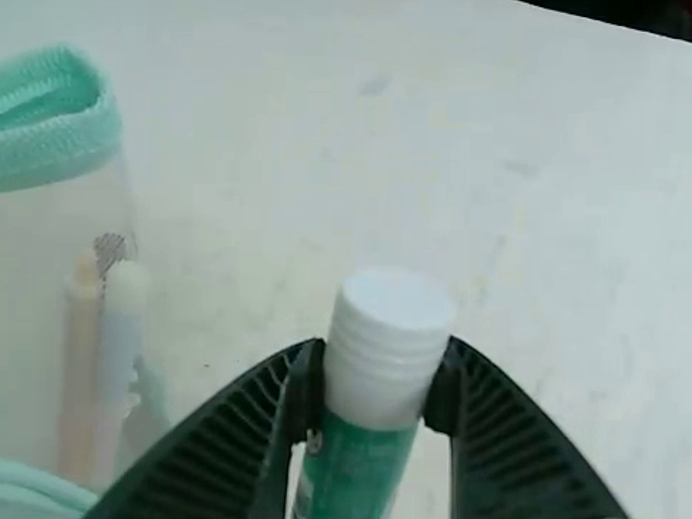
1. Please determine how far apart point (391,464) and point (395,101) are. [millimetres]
approx. 334 mm
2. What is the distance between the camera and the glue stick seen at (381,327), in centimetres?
approx. 11.1 cm
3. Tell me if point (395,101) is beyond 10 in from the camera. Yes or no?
yes
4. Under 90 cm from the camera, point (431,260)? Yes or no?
yes
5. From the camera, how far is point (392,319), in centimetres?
approx. 11.1 cm
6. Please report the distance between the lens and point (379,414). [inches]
approx. 4.7 in
